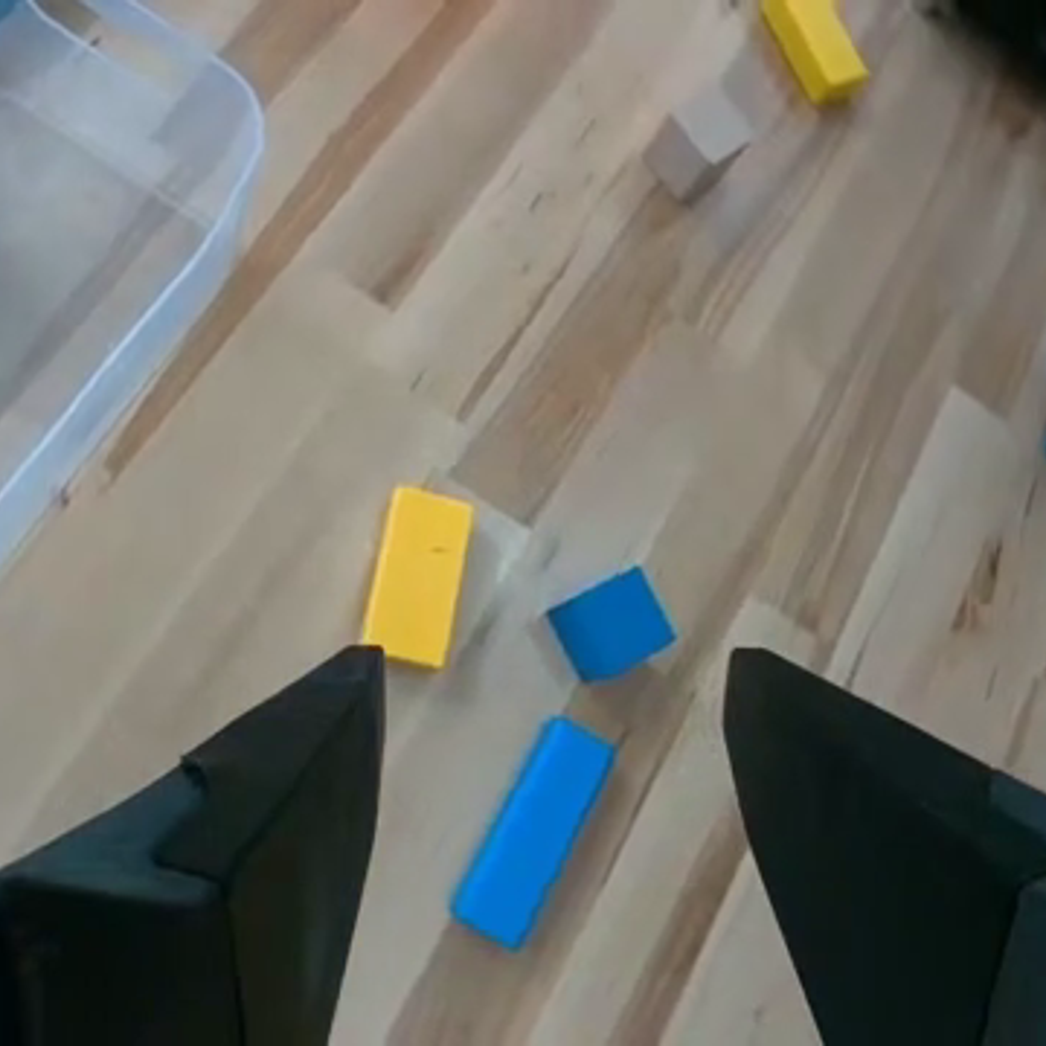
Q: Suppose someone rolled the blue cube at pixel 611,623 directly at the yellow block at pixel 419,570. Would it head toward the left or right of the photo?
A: left
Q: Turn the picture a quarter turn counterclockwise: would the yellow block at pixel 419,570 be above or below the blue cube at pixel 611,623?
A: below
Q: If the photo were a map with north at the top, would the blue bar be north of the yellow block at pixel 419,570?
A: no
